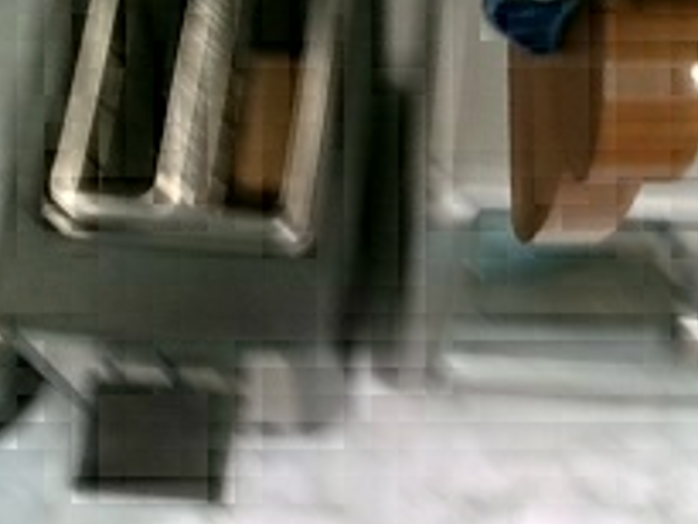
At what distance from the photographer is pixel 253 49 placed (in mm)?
478

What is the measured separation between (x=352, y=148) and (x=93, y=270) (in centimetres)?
10.7

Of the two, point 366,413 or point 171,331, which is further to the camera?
point 366,413

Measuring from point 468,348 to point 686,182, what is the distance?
0.463ft

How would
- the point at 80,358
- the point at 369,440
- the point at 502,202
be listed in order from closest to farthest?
the point at 502,202
the point at 80,358
the point at 369,440

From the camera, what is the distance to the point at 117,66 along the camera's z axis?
0.45m

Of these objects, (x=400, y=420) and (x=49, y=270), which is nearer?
(x=49, y=270)

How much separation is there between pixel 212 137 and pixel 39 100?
67mm

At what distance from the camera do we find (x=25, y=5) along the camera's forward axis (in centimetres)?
64.0

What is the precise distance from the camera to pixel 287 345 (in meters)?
0.38

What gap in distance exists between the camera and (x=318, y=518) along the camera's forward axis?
535 millimetres

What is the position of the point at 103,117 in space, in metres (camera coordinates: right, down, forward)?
(-0.100, -0.059, 0.440)

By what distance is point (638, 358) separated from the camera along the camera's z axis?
1.569ft

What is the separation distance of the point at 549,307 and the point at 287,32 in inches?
6.82

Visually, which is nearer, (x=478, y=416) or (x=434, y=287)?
(x=434, y=287)

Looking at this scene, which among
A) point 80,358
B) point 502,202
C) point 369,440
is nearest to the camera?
point 502,202

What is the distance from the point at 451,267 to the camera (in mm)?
398

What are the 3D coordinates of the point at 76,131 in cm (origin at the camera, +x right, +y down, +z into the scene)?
(-10.6, -5.1, 41.8)

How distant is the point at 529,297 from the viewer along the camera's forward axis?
44.6cm

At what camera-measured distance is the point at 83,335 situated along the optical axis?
0.38m

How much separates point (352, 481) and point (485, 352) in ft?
0.38

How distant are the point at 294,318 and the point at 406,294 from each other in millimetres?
57

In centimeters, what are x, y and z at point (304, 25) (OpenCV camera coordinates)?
(-2.0, -10.7, 48.1)
